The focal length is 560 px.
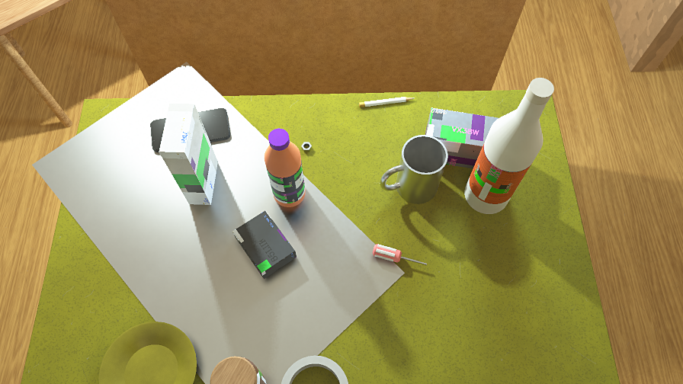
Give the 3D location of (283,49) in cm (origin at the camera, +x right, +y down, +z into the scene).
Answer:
(-14.1, -34.4, 134.6)

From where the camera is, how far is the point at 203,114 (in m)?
1.031

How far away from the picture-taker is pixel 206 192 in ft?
3.041

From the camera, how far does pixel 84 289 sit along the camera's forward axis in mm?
891

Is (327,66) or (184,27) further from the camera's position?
(327,66)

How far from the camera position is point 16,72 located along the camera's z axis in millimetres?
1959

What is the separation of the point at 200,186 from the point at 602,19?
178.4 cm

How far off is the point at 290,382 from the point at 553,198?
0.536 metres

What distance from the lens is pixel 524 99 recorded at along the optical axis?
717 millimetres

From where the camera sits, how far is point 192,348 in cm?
82.9

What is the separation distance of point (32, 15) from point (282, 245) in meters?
1.089

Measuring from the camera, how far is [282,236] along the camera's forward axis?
2.950 feet

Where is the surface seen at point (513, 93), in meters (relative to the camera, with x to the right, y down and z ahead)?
(0.328, -0.188, 1.061)

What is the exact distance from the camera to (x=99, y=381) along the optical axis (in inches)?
31.84

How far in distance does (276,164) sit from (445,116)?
309mm

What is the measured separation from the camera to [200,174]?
88.2cm

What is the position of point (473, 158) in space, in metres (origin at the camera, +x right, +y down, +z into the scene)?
(0.228, -0.057, 0.958)

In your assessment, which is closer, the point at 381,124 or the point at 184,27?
the point at 381,124

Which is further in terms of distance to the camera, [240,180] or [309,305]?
[240,180]

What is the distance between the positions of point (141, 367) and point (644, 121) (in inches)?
68.40

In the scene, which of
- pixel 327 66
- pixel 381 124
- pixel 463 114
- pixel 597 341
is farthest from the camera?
pixel 327 66

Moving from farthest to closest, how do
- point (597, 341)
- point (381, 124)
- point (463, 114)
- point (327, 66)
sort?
point (327, 66)
point (381, 124)
point (463, 114)
point (597, 341)

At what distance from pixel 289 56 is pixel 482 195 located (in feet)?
2.224
